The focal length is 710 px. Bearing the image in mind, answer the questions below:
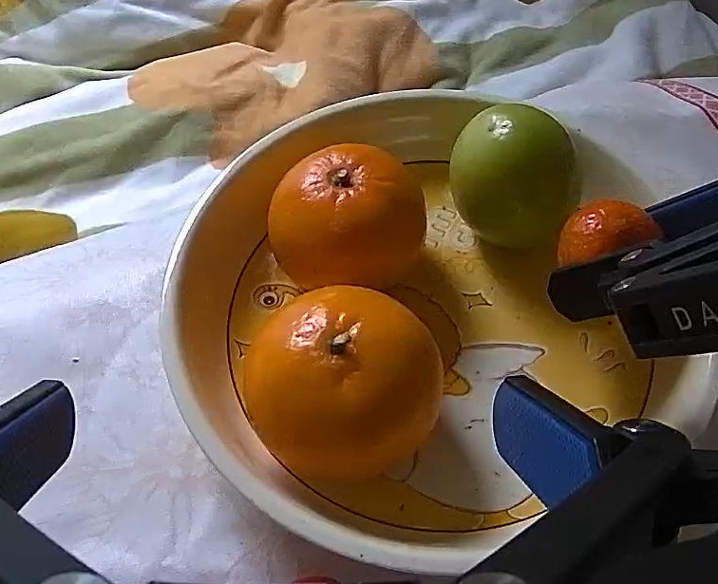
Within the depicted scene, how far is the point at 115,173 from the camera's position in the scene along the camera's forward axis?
561mm

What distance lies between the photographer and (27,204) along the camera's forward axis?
550 millimetres

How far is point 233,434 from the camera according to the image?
22.1 centimetres

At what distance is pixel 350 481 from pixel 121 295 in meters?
0.131

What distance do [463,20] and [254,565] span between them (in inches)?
23.14

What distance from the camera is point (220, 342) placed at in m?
0.255

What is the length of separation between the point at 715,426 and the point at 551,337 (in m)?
0.076

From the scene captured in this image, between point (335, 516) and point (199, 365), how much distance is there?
0.227 feet

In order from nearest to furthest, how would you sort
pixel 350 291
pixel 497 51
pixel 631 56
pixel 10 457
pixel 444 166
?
pixel 10 457
pixel 350 291
pixel 444 166
pixel 631 56
pixel 497 51

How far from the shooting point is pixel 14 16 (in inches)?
26.28

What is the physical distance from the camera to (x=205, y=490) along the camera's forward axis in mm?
236

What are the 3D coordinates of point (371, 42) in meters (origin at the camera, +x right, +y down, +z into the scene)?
(0.015, -0.232, 0.634)

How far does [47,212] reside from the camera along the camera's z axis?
0.541m

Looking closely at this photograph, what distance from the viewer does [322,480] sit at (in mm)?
225

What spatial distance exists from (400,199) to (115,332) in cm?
12.4

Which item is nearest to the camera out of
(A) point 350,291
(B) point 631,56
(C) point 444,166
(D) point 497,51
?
(A) point 350,291

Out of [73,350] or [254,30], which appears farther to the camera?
[254,30]

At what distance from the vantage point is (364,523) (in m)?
0.216

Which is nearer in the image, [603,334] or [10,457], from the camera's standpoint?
[10,457]

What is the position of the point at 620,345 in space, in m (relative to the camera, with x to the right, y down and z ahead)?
(0.101, 0.022, 0.259)

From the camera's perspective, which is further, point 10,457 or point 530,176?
point 530,176

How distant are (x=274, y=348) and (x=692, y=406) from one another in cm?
13.9

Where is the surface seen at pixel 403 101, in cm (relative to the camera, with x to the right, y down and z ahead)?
(2.0, -8.2, 29.9)
